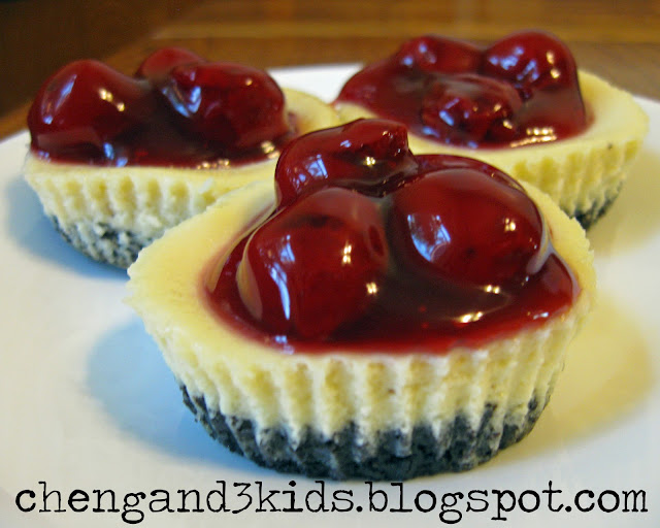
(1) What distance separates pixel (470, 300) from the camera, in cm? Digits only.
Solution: 16.0
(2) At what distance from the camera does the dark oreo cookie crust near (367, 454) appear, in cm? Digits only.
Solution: 16.4
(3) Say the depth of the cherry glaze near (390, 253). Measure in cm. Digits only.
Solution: 16.3
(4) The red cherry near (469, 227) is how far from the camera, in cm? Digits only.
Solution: 16.1
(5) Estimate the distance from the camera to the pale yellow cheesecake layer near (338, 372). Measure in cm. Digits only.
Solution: 15.6
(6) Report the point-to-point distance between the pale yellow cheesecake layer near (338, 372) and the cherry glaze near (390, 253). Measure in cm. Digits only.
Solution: 1.9
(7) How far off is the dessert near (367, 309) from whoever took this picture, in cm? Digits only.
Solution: 15.8
